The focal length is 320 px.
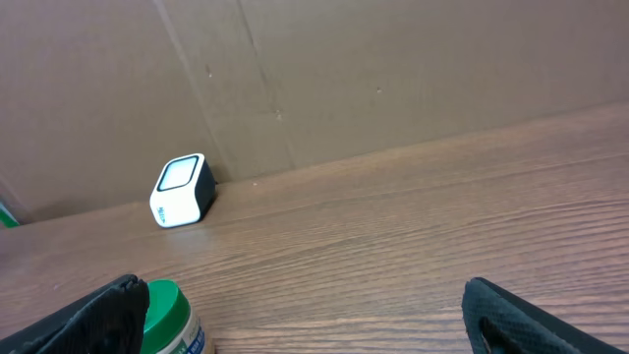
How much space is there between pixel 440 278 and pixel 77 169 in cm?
83.4

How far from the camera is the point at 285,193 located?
57.2 centimetres

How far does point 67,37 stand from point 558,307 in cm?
84.6

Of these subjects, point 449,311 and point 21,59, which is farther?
point 21,59

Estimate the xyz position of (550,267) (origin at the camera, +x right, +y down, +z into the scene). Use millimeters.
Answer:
(219, 85, 288)

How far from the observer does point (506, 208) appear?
37.4 cm

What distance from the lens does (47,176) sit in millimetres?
789

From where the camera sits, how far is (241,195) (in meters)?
0.616

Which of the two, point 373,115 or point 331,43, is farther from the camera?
point 373,115

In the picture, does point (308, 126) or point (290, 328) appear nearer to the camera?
point (290, 328)

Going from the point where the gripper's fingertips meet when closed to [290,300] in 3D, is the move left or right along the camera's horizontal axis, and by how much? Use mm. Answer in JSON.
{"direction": "left", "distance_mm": 23}

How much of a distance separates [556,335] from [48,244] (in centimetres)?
86.6

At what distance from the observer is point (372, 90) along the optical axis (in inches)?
22.47

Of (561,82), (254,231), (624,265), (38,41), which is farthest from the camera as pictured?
(38,41)

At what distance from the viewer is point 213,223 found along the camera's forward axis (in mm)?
545

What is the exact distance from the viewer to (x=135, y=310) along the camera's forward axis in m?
0.088

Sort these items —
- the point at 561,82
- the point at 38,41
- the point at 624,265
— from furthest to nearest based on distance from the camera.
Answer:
the point at 38,41
the point at 561,82
the point at 624,265

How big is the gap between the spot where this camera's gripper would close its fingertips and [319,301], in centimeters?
25.5

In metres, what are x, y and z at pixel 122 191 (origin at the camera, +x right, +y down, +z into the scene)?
(-0.461, 0.039, 0.772)

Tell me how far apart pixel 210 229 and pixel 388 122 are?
0.370 m

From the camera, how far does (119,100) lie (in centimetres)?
65.6

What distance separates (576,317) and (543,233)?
3.98 inches

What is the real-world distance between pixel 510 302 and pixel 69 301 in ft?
1.887

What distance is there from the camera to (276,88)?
594 millimetres

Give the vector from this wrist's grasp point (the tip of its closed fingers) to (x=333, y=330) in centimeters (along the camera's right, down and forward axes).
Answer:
(2.1, 10.9, 19.9)

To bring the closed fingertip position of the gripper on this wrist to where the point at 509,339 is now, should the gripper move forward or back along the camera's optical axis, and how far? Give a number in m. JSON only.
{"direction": "back", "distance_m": 0.021}

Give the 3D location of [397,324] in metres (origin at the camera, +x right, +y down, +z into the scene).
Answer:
(0.077, 0.133, 0.282)
